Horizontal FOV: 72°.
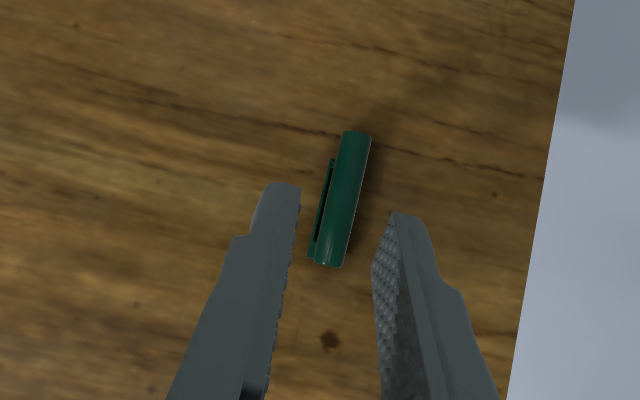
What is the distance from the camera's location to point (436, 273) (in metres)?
0.106

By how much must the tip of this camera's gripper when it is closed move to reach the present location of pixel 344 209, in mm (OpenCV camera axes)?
(3, 1, 17)

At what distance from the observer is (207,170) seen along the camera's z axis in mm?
171

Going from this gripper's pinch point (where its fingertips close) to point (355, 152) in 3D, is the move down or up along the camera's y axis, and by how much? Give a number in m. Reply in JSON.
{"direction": "up", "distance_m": 0.020}

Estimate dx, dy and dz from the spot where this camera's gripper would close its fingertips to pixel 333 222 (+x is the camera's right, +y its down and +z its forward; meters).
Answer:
(-0.001, 0.006, 0.016)

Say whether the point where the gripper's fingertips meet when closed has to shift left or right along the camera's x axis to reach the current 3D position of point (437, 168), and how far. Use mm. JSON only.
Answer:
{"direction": "right", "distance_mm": 42}

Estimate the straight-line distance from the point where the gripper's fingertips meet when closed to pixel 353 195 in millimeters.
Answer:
20

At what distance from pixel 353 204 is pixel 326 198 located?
0.51 inches

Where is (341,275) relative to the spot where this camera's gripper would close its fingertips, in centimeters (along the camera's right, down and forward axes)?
(0.2, 2.7, 2.6)

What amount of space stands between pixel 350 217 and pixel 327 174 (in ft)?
0.066

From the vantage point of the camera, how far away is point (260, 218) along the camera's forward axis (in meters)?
0.108

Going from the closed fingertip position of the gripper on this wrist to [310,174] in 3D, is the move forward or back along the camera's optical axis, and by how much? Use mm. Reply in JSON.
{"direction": "forward", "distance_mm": 29}

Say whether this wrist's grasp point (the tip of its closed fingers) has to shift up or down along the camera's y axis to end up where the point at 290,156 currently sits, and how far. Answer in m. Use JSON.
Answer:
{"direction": "up", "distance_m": 0.020}

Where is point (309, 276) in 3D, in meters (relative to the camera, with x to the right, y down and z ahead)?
(-0.004, 0.030, 0.171)

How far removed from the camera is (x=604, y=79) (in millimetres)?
193

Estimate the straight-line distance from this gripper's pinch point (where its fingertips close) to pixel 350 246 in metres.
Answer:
0.033

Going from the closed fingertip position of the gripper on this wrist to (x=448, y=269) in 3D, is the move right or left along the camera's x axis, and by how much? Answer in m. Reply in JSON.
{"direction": "right", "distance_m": 0.046}

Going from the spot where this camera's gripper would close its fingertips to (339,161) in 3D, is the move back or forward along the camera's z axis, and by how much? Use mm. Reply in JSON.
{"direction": "forward", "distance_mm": 21}

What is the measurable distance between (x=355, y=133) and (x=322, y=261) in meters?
0.050

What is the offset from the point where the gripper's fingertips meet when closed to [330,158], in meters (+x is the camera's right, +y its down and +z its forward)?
(-0.002, -0.019, 0.027)
